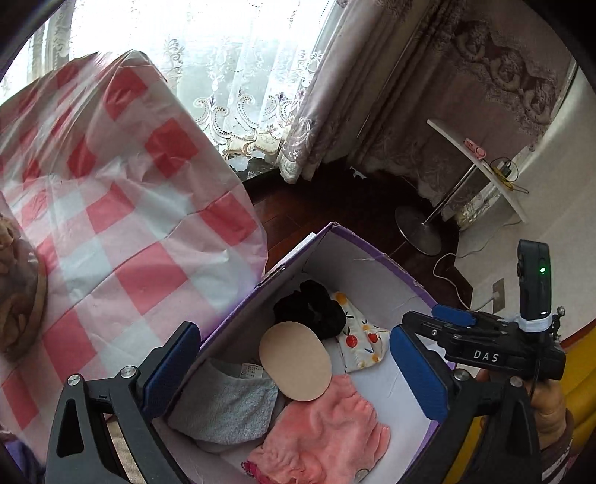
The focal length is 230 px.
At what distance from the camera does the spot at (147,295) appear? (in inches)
7 in.

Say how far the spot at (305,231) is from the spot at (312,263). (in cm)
78 cm.

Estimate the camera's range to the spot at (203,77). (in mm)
552 mm.

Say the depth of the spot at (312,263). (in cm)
34 cm.

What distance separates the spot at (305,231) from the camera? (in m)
1.11 m.

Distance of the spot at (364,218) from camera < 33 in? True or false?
False.

